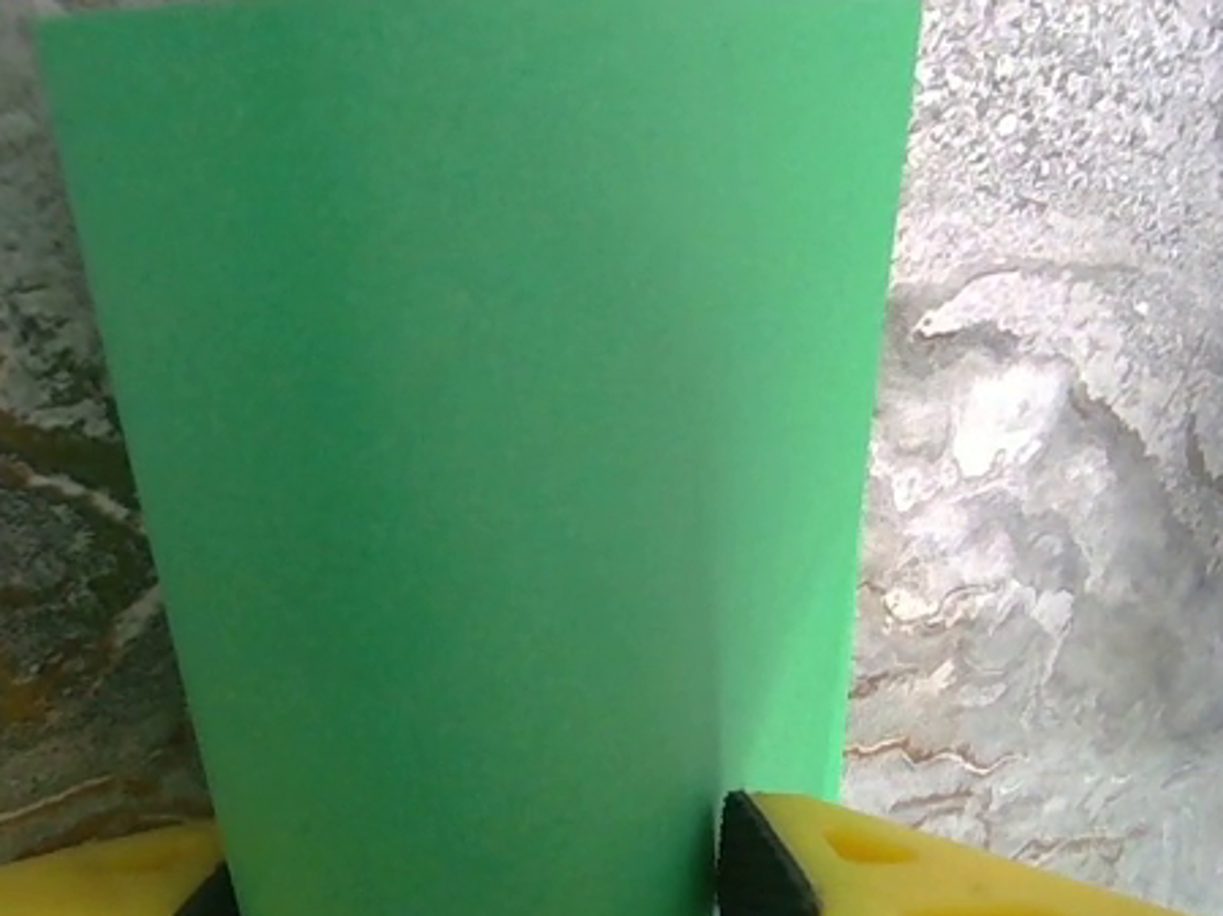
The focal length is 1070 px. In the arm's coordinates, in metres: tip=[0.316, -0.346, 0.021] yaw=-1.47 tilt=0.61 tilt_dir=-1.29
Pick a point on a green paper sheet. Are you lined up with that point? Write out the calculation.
Green paper sheet: pixel (493, 275)
Where the gripper would land if it went straight down: (493, 848)
Gap right in the image ≈ -0.005 m
Gap up in the image ≈ 0.052 m
Image right, in the arm's axes = (cos(yaw), sin(yaw)) = (cos(-1.47), sin(-1.47)) = (0.101, -0.995)
Image up, in the arm's axes = (-sin(yaw), cos(yaw)) = (0.995, 0.101)
Move = gap right × image right + gap up × image up = -0.005 × (0.101, -0.995) + 0.052 × (0.995, 0.101) = (0.051, 0.010) m
New position = tip + move = (0.316, -0.346) + (0.051, 0.010) = (0.367, -0.336) m
Distance to move = √(0.051² + 0.010²) = 0.052 m
Lined up (within 0.02 m)? 0.052 ≥ 0.02, so no
